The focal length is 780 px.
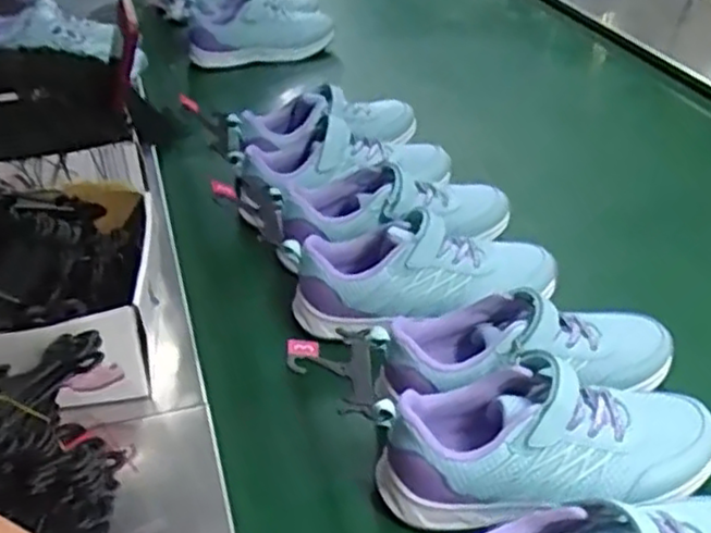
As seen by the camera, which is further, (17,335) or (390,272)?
(390,272)

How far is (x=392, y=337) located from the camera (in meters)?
0.59

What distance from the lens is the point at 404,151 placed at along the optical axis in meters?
0.86

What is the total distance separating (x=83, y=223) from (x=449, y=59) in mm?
770

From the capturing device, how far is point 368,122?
36.95 inches

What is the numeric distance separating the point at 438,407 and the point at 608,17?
4.949 ft

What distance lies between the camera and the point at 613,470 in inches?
20.61

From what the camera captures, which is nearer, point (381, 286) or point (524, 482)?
point (524, 482)

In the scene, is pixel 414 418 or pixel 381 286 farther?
pixel 381 286

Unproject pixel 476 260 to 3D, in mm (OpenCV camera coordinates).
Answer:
(107, -5, 686)

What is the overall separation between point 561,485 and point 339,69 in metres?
0.79

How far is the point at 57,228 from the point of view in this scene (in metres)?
0.62

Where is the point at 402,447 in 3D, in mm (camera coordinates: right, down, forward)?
(31, 120, 517)

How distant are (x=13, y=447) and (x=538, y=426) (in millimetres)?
325

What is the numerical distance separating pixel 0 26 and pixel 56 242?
27.59 inches

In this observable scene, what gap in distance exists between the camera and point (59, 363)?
49.9 cm

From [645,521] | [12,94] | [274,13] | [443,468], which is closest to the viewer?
[645,521]

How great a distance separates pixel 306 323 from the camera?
702mm

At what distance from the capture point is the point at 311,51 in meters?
1.21

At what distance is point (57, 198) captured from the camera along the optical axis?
0.67 metres

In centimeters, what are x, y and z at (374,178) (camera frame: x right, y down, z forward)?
(1.9, -8.7, 77.9)

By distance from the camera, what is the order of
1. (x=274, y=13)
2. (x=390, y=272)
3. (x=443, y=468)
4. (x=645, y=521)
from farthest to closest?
(x=274, y=13) → (x=390, y=272) → (x=443, y=468) → (x=645, y=521)

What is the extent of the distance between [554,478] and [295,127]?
0.54 m
